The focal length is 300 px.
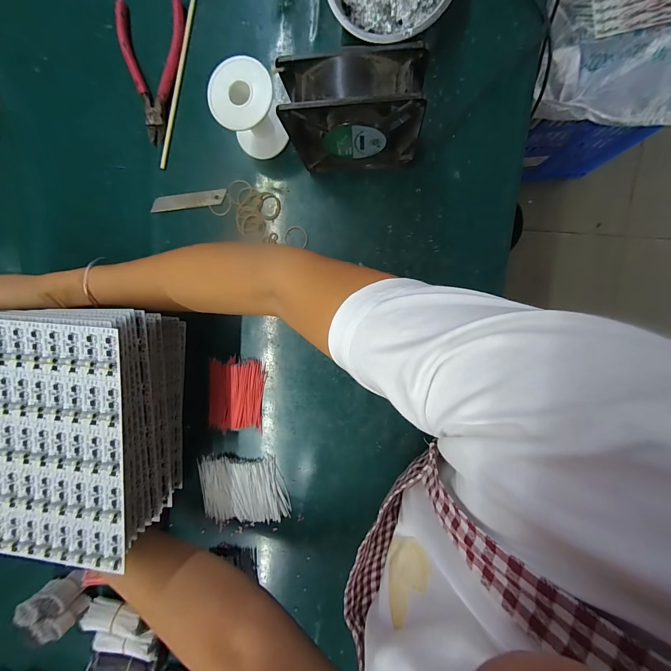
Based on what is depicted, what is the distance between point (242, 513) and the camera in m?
0.42

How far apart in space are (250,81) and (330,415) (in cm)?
37.4

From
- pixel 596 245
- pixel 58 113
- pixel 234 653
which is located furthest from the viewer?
pixel 596 245

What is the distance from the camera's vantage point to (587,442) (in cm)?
10.1

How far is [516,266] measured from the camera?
100.1 centimetres

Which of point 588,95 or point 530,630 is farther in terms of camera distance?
point 588,95

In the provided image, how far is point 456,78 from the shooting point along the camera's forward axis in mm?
325

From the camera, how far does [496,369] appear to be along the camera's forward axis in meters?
0.14

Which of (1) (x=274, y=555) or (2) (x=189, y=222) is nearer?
(2) (x=189, y=222)

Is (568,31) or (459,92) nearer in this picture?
(459,92)

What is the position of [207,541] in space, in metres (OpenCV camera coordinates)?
(-0.185, 0.298, 0.437)

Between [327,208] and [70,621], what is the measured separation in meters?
0.69

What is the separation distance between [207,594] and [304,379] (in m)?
0.26

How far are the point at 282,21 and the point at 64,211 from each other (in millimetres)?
358

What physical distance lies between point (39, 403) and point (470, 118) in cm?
46.9

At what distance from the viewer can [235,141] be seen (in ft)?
1.19

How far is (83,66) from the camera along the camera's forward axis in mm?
376

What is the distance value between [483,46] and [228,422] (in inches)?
20.45

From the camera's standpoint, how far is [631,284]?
911mm

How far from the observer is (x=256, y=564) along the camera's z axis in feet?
1.41

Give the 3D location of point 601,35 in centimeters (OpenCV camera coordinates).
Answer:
(47.1, -53.1, 53.6)

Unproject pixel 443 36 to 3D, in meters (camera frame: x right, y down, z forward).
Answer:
(0.115, -0.317, 0.321)

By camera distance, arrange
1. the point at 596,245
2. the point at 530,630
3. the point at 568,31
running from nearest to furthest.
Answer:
the point at 530,630 → the point at 568,31 → the point at 596,245
